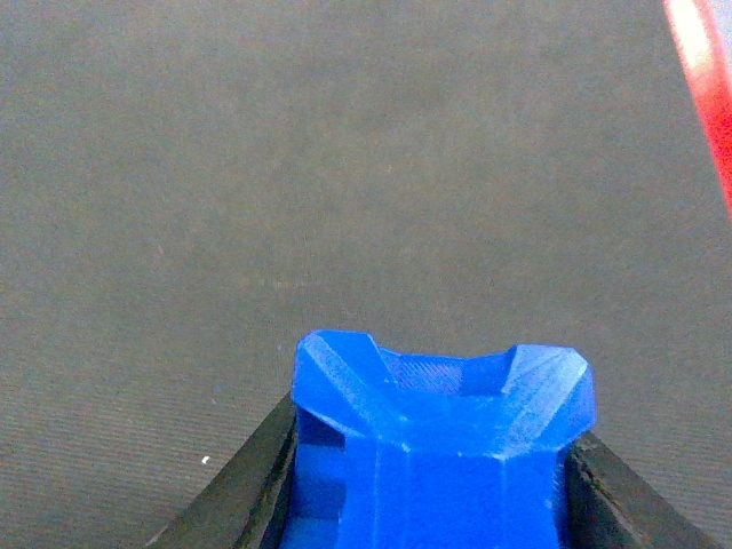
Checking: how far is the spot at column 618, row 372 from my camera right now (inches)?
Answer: Approximately 9.1 in.
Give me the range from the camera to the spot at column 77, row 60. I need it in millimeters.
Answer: 402 mm.
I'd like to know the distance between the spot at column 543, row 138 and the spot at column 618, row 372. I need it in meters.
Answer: Just about 0.171 m.
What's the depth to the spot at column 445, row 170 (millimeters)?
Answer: Approximately 308 mm.
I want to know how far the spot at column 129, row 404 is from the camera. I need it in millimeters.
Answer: 237 mm from the camera.
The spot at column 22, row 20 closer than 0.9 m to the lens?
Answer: yes
